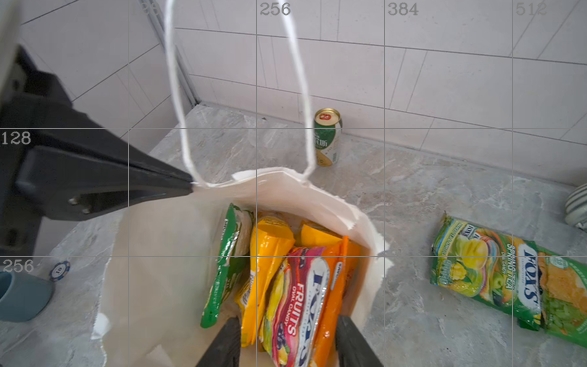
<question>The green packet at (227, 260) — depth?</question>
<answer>239 mm.</answer>
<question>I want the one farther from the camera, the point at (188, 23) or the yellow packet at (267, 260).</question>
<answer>The point at (188, 23).</answer>
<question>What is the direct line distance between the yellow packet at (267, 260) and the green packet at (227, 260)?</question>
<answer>46 mm.</answer>
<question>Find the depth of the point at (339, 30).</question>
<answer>477 mm.</answer>
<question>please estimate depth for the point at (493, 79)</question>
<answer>422 mm.</answer>
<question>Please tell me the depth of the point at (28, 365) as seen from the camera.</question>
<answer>346 mm.</answer>
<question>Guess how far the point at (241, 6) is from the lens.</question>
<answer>533 mm.</answer>
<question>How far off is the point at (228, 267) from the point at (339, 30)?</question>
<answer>474 mm.</answer>
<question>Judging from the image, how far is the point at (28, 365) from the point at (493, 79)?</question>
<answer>944 mm.</answer>
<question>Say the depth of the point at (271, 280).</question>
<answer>236 mm.</answer>
